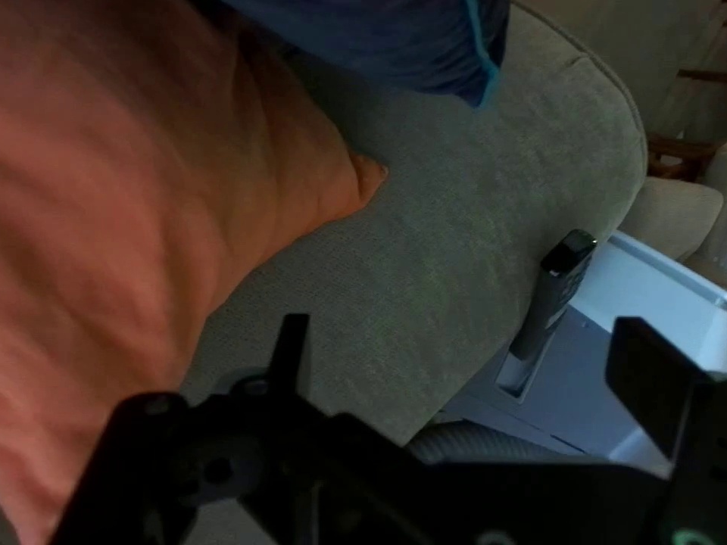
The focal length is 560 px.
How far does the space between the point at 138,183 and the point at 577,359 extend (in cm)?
63.4

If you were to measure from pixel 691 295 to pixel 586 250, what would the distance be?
0.814 ft

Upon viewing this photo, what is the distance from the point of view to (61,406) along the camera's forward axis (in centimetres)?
17.2

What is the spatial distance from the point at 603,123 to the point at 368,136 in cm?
23.8

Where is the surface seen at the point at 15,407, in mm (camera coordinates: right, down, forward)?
(-106, 41, 168)

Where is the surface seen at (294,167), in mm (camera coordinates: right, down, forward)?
(-39, -60, 315)

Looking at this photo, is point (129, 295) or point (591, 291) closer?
point (129, 295)

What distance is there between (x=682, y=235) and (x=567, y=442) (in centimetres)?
92.1

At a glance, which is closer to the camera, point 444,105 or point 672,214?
point 444,105

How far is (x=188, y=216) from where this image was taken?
202 millimetres

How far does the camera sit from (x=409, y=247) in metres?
0.44

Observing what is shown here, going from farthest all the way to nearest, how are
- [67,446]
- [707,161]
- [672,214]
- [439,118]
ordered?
1. [707,161]
2. [672,214]
3. [439,118]
4. [67,446]

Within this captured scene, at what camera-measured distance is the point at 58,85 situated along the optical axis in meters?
0.18

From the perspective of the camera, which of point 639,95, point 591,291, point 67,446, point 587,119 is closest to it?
point 67,446

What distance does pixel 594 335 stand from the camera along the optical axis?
2.254ft

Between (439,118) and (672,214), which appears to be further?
(672,214)

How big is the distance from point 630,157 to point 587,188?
0.257ft

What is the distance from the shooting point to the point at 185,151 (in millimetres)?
202

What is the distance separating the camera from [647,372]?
5.52 inches

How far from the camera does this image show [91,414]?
178 millimetres

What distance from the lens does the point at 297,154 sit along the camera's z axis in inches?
12.55

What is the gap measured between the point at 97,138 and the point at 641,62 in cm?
208.7

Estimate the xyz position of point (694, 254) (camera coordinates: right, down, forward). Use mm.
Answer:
(930, -50, 1582)
